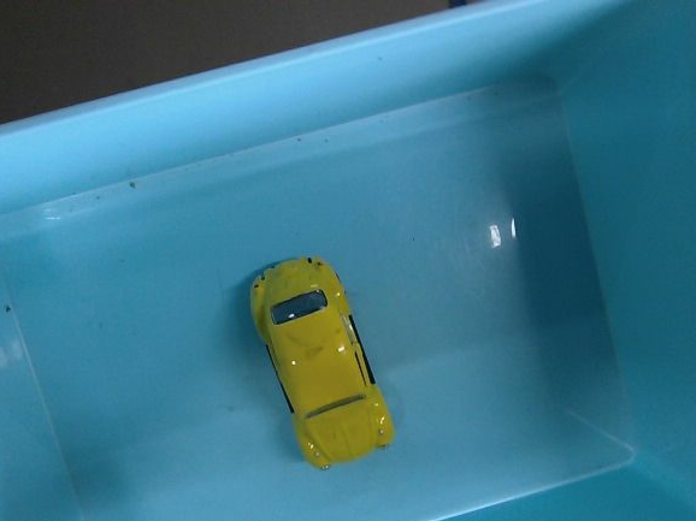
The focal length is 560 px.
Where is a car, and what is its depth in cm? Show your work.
Location: (301, 309)
Endpoints: (283, 263), (355, 458)
Apparent span = √((355 - 283)² + (458 - 263)²) = 208 px
Physical span ≈ 10.4 cm
Distance from the camera = focal length · physical span / apparent span = 560 · 10.4 / 208 = 28.0 cm
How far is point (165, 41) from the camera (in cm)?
30.3
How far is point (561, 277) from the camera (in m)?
0.307
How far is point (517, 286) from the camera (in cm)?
30.6
